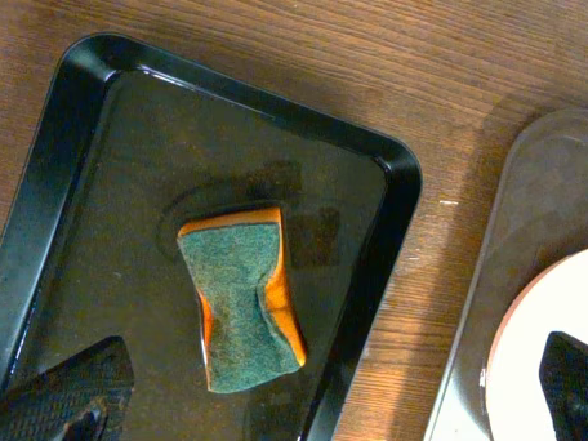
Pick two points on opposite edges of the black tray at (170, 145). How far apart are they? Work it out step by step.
Real size ≈ 19.1 cm
Opposite edges: (9, 220), (365, 337)
Size in pixels = √((365 − 9)² + (337 − 220)²) = 375 px
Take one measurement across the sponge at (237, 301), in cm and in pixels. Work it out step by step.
Real size ≈ 5.0 cm
Opposite edges: (201, 309), (290, 291)
Size in pixels = √((290 − 201)² + (309 − 291)²) = 91 px
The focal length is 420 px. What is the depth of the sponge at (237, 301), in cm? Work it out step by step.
Depth = focal length × real size / size in pixels = 420 × 5.0 / 91 = 23.1 cm
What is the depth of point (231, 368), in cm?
22.6
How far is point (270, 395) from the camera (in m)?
0.26
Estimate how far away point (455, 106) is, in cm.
26.7
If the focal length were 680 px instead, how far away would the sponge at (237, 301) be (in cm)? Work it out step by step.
Depth = focal length × real size / size in pixels = 680 × 5.0 / 91 = 37.4 cm
